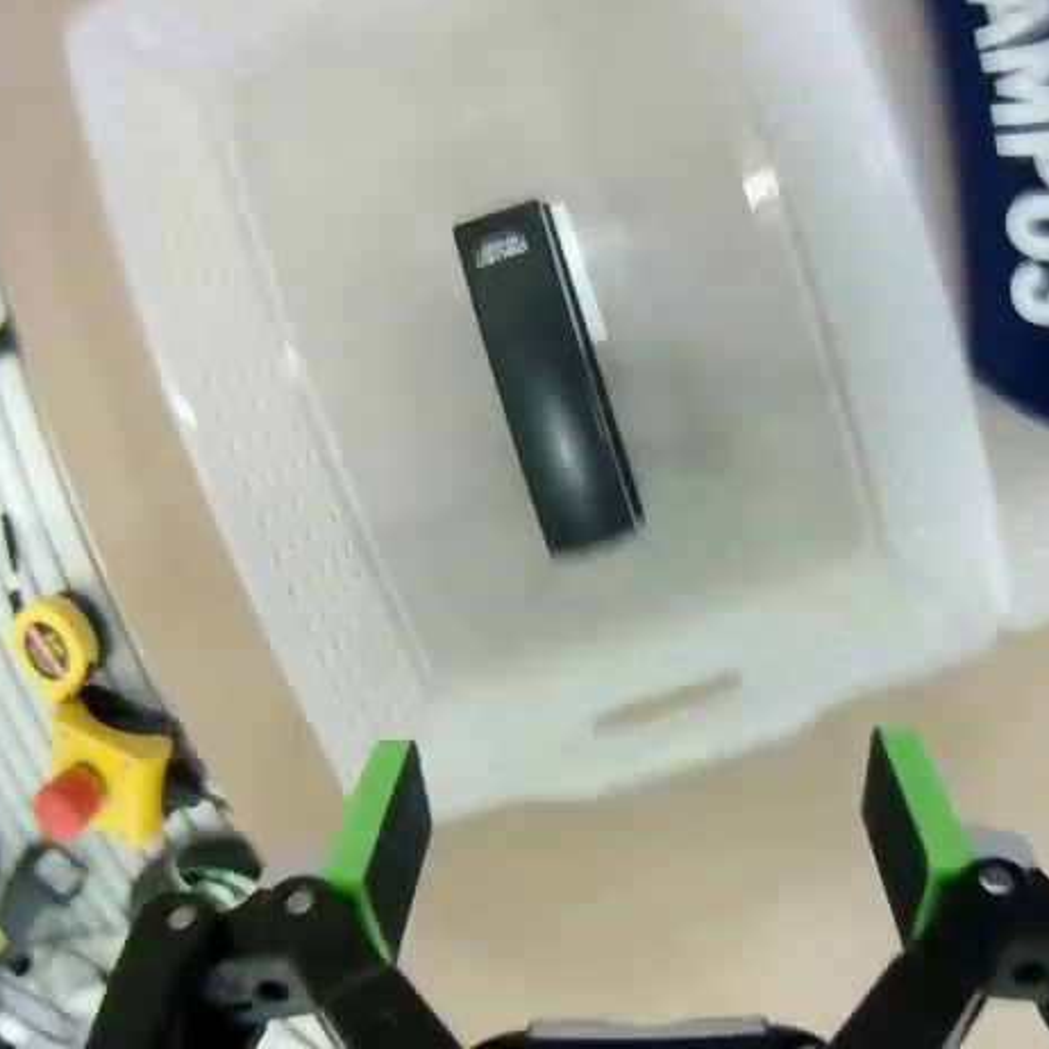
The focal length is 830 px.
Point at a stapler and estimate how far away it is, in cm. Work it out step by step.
Location: (548, 378)
Opposite edges: (499, 211), (599, 546)
Apparent span = sqrt((599 - 499)^2 + (546 - 211)^2) = 350 px
Physical span ≈ 10.8 cm
Distance from the camera = focal length * physical span / apparent span = 830 * 10.8 / 350 = 25.6 cm
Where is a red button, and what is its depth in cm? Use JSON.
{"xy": [78, 789], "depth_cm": 39.5}
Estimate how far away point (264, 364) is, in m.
0.266
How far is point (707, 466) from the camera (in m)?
0.298
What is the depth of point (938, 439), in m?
0.231
